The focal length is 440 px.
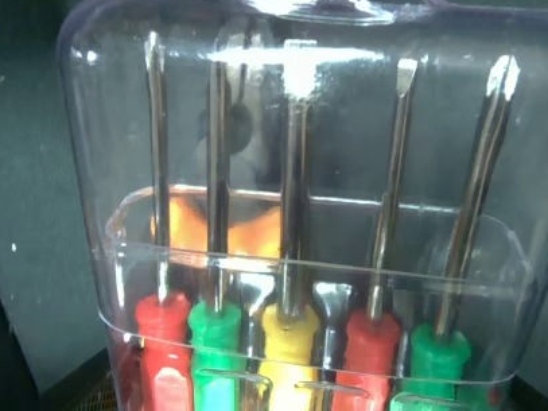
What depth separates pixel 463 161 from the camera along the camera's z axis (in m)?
0.066

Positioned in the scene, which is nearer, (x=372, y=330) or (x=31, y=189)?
(x=372, y=330)

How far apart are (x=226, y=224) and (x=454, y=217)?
0.037 metres

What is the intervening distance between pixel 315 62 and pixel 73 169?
89mm

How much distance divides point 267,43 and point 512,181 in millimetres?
44

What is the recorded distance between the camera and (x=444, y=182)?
0.220ft

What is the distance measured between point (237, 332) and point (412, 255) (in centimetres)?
3.4

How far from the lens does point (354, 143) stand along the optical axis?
2.65 inches

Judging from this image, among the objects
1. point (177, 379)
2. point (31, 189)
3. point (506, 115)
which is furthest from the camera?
point (31, 189)

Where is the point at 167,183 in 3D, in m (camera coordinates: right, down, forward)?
(-0.018, -0.004, 0.076)

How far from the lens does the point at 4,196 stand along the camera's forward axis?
0.133 m

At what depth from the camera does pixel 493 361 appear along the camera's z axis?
0.248 ft

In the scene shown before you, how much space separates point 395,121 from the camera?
0.215 ft

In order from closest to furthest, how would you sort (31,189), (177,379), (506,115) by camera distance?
(506,115) < (177,379) < (31,189)

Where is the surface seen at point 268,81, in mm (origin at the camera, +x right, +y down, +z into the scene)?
(-1, -19, 67)

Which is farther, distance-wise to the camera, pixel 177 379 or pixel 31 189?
pixel 31 189

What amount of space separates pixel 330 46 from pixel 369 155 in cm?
1.7

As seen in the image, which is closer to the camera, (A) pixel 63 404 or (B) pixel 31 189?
(A) pixel 63 404

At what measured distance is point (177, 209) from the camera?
0.077 m

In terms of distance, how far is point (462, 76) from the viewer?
6.2 cm

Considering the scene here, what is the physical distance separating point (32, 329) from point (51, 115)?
0.071m

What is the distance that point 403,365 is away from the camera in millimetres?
76

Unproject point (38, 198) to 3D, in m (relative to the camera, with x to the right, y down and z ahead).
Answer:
(-0.069, -0.002, 0.131)
